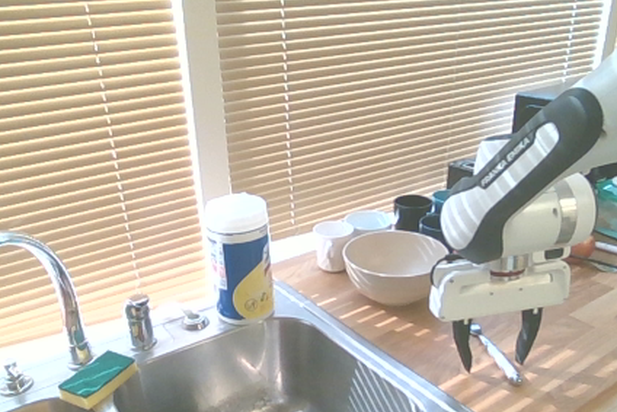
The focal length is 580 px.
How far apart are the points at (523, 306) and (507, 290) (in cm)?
3.9
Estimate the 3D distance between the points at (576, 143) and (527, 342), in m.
0.433
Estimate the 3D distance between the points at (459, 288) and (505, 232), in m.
0.184
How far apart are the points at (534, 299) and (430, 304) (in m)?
0.147
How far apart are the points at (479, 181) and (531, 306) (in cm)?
29.5
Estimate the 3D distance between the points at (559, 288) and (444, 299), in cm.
17.1
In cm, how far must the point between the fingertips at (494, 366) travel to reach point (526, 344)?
5.7
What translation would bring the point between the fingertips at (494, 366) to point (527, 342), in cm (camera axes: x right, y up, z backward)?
4.2, 3.9, 1.9
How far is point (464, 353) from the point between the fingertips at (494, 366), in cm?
6.6
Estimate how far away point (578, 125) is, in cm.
50.3
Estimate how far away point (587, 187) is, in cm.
66.0
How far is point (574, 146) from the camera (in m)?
0.510
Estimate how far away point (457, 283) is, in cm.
79.3
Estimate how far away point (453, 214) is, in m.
0.663
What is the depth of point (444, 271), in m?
0.798
